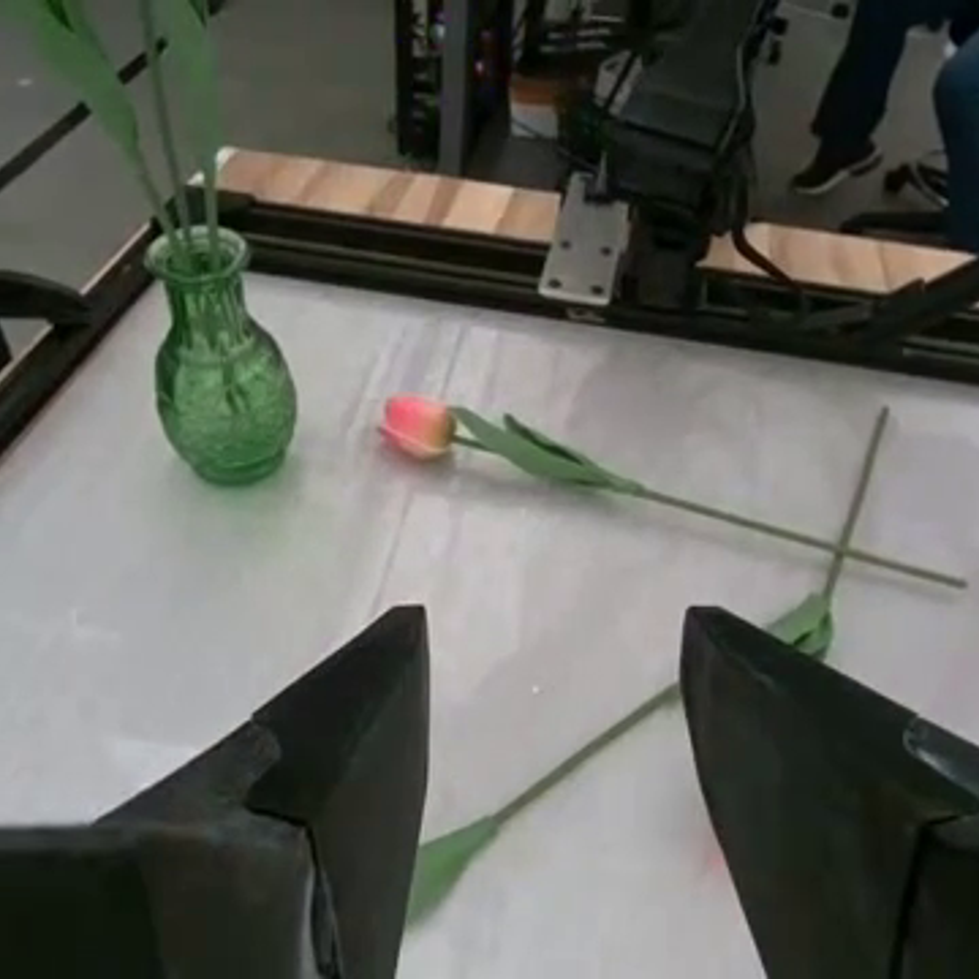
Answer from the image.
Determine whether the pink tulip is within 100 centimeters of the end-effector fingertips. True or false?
true

